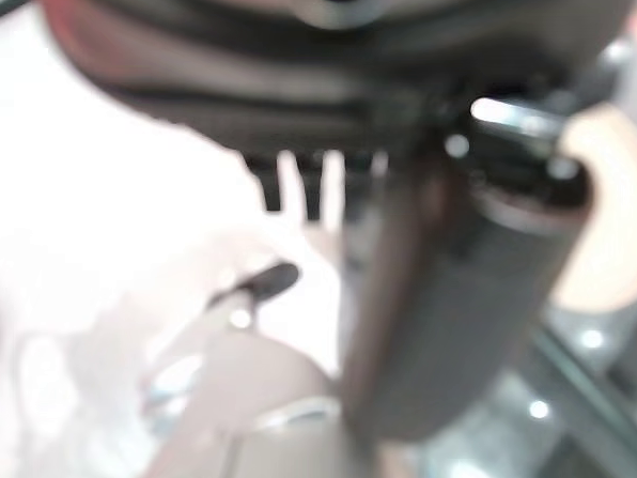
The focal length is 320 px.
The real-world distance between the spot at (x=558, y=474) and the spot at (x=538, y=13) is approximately 35.5 cm.
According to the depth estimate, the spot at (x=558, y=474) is 25.1 cm from the camera.
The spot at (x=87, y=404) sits 48.0 cm from the camera.
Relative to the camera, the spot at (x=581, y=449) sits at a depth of 25.8 cm.
